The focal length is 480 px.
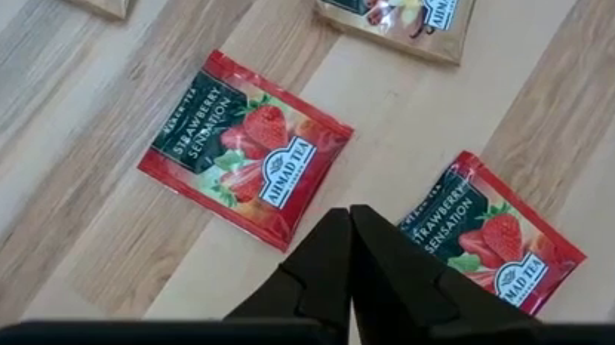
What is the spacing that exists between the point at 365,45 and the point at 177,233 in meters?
0.125

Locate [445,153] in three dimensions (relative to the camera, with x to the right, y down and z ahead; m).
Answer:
(0.066, -0.009, 0.229)

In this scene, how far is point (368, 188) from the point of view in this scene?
225 millimetres

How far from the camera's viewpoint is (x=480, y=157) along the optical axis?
0.230 m

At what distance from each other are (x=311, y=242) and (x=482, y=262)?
15.9 centimetres

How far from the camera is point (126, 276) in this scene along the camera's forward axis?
216 millimetres

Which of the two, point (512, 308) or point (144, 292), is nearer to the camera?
point (512, 308)

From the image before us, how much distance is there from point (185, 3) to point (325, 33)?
0.068m

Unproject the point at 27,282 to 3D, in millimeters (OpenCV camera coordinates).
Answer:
(-123, 48, 213)

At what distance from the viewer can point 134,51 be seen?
0.733ft

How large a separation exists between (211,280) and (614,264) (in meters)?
0.190

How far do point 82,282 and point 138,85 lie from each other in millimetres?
92

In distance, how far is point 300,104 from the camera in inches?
8.85

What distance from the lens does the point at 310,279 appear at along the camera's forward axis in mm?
72

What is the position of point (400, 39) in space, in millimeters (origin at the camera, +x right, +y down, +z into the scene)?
(45, -64, 228)

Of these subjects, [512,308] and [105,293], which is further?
[105,293]

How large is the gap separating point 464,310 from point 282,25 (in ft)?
0.626

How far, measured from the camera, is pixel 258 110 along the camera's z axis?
0.222m

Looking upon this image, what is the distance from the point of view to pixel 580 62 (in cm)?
23.6

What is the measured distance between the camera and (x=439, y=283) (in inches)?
2.74
